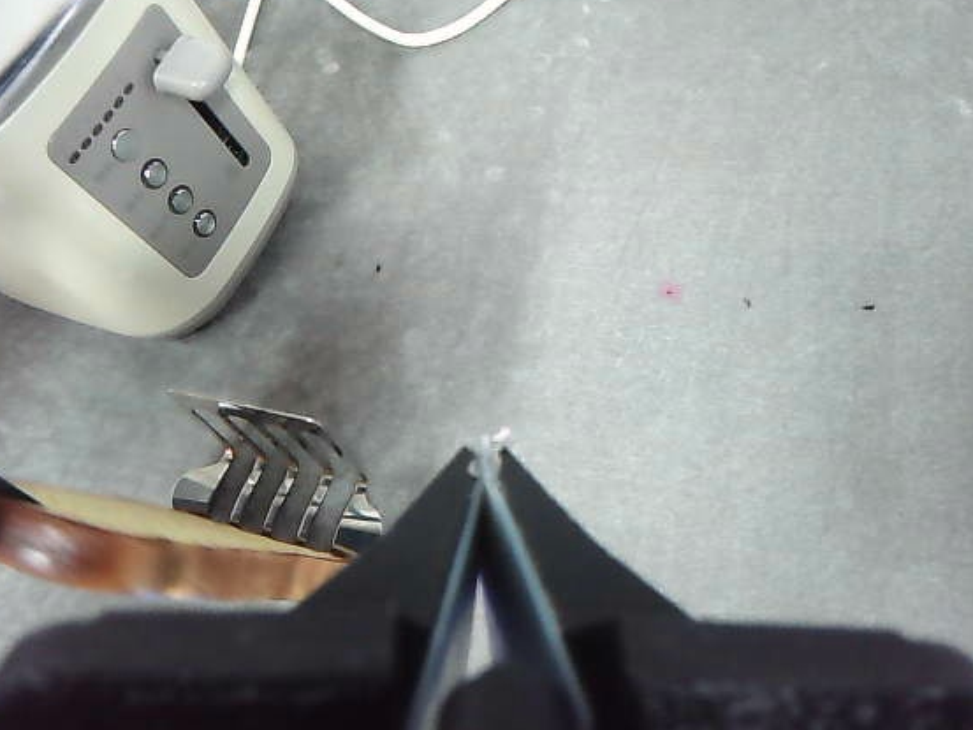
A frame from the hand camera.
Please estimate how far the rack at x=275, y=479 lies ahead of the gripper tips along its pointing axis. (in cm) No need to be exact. Roughly 22cm.
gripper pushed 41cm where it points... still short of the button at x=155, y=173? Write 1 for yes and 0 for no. 0
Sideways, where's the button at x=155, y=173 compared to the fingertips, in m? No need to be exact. My estimate is 0.15m to the left.
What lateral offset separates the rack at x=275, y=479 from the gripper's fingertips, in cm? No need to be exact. Maybe 11cm to the left.
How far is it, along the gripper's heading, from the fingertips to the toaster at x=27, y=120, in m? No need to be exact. Approximately 0.19m.
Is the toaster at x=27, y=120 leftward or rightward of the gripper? Going by the photo, left.
